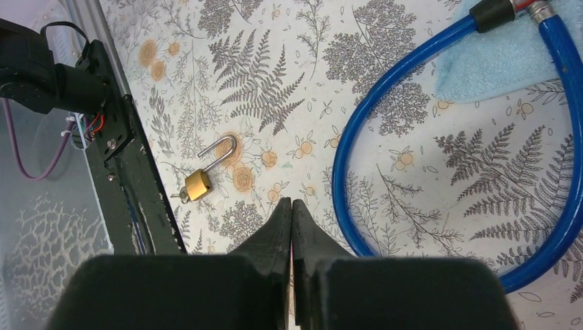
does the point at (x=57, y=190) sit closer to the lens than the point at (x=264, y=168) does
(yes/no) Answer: no
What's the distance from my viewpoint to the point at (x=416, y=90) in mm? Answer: 252 mm
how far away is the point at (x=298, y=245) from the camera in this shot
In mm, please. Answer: 87 mm
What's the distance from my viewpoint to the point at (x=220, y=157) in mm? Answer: 340 mm
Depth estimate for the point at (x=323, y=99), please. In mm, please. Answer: 292 mm
